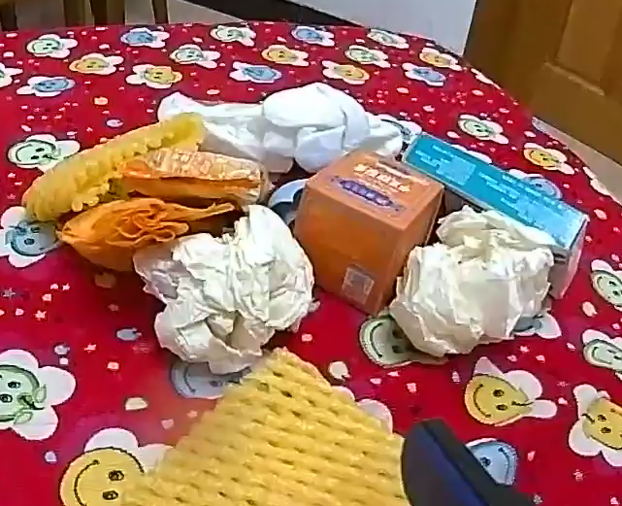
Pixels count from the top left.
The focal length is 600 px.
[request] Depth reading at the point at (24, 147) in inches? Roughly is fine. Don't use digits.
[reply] twelve inches
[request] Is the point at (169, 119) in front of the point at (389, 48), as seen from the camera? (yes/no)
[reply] yes
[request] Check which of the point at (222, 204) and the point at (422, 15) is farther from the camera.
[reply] the point at (422, 15)
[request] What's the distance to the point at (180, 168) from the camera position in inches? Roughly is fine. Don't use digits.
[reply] eight inches
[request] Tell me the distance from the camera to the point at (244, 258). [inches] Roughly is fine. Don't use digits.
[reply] eight inches
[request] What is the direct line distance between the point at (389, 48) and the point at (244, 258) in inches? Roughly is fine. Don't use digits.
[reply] fifteen inches
